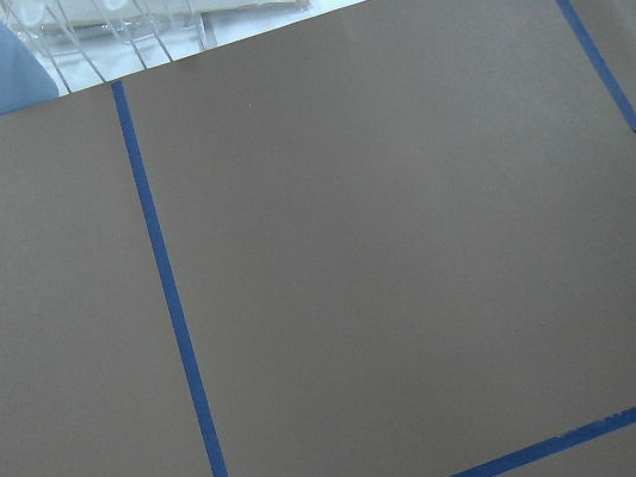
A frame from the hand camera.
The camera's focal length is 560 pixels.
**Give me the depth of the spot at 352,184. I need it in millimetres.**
Approx. 457 mm

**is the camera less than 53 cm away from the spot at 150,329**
Yes

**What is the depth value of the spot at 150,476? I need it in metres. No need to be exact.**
Approx. 0.39 m

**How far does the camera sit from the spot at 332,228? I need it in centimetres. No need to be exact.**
Approx. 45 cm

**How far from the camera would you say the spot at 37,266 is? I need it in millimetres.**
Approx. 442 mm

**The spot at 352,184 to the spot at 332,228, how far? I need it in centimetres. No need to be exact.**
Approx. 4 cm

